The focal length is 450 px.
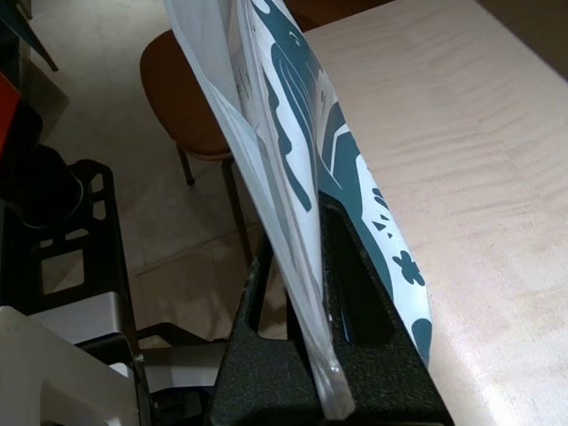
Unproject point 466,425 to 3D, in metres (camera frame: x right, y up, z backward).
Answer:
(0.098, -0.114, -0.244)

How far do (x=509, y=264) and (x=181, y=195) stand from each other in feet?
3.940

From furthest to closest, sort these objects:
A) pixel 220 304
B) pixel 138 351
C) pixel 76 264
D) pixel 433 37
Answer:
pixel 220 304 → pixel 76 264 → pixel 138 351 → pixel 433 37

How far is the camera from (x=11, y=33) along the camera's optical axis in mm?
1813

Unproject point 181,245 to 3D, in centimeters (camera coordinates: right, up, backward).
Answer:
(-29.8, -9.3, -129.1)

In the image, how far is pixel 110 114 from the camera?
1.670 meters

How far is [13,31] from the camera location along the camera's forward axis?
1.809m

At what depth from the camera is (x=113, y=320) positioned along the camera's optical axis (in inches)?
19.67

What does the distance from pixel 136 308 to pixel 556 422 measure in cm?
111.8

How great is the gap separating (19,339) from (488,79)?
39.7 cm

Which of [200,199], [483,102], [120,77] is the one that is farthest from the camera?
[120,77]

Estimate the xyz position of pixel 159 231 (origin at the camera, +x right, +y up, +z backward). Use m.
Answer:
(-0.372, -0.054, -1.331)

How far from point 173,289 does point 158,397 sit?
0.439 metres

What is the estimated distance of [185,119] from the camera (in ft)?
2.772

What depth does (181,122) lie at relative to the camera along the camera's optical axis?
842 mm

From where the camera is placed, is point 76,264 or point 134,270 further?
point 134,270

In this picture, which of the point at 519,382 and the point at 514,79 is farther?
the point at 514,79

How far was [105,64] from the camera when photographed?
185.1 centimetres

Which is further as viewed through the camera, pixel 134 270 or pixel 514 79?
pixel 134 270

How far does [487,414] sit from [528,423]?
2.0 centimetres

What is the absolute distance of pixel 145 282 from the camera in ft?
4.072

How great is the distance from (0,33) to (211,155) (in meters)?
1.568

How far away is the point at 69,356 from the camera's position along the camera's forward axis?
0.344 metres
